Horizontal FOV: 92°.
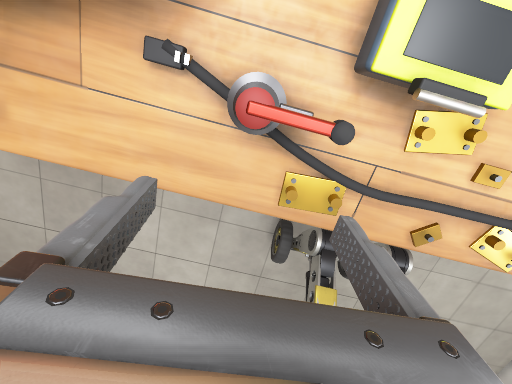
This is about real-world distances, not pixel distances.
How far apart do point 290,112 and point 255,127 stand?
4.2 cm

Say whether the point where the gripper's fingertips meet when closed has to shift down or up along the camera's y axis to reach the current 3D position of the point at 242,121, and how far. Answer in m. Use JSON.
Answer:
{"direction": "up", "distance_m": 0.090}

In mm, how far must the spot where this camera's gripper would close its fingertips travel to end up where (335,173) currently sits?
250

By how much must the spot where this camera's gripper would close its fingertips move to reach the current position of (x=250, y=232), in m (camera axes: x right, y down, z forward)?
(-0.025, 0.202, 1.156)

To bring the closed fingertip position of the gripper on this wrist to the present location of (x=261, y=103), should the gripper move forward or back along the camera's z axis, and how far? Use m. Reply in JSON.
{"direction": "forward", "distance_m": 0.113}

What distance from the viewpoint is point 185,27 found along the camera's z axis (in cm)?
31.5

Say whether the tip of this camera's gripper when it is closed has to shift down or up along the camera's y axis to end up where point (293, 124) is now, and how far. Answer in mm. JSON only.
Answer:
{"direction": "up", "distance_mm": 86}

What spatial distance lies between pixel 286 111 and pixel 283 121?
0.035 ft

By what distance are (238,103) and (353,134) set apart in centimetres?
13.0

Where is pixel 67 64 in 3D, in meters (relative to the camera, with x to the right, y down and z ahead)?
(-0.256, -0.173, 0.336)

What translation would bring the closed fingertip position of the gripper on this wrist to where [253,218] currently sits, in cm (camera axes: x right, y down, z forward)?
(-0.9, 12.5, 112.2)

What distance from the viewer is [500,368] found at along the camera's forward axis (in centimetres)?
167.4

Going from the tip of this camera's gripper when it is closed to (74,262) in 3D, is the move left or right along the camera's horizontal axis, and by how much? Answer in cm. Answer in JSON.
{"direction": "left", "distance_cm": 5.2}

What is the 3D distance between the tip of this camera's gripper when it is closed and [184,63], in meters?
0.247

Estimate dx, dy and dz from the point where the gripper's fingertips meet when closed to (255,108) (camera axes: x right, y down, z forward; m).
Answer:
(0.003, -0.101, 0.114)

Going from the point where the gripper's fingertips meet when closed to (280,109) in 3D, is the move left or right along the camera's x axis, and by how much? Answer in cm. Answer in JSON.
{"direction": "right", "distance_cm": 3.0}

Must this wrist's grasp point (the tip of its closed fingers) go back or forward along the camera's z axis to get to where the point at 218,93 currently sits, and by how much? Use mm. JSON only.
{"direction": "forward", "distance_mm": 178}

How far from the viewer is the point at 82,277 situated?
0.057 metres

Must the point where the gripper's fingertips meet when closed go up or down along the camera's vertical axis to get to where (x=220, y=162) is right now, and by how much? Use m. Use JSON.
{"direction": "up", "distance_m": 0.058}

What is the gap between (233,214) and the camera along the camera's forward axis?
1.269 meters
